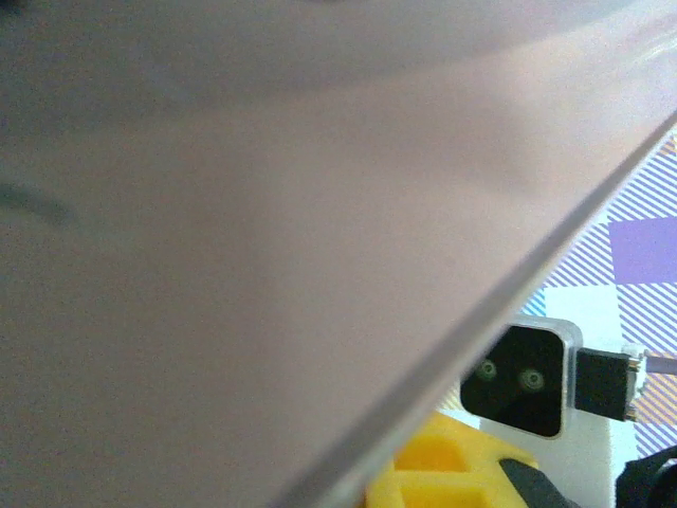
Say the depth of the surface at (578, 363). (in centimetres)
15.4 cm.
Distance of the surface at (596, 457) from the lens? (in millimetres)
148 mm.
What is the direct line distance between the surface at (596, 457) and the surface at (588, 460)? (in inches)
0.1 in.
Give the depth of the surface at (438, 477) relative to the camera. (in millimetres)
58 mm.
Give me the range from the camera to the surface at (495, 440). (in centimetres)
6.8 cm.
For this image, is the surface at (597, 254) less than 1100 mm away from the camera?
Yes.
